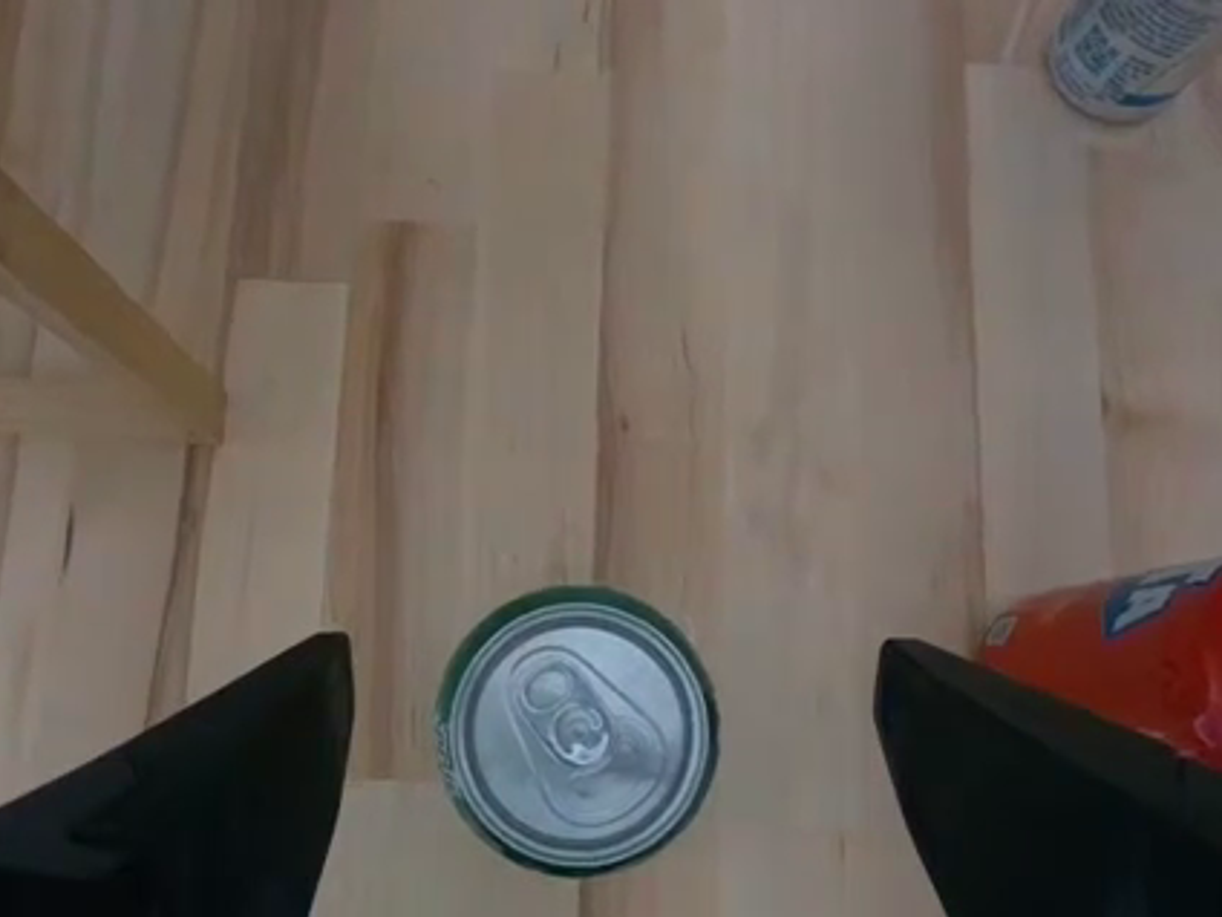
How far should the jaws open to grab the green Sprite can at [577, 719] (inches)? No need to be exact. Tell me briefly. The estimated width of the green Sprite can at [577, 719] is 2 inches.
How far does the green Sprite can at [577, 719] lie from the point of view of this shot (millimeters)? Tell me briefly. The green Sprite can at [577, 719] is at a depth of 196 millimeters.
